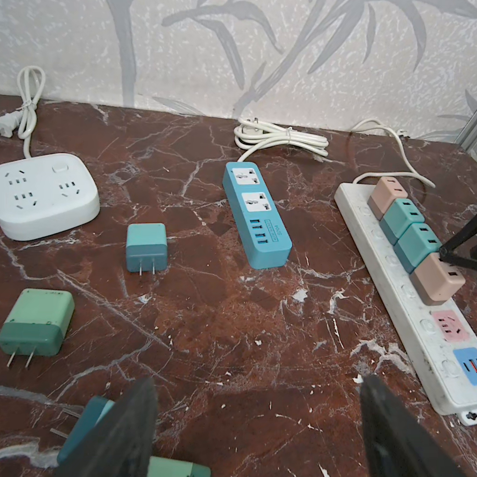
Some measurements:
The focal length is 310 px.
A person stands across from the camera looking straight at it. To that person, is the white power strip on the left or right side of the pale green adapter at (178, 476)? left
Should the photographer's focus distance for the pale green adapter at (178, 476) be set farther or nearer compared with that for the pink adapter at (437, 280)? nearer
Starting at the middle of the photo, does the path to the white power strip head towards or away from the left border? away from
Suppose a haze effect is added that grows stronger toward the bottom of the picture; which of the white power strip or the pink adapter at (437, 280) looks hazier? the white power strip
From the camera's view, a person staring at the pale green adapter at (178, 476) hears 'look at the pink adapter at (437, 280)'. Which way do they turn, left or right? right
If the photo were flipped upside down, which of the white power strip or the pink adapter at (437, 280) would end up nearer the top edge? the white power strip
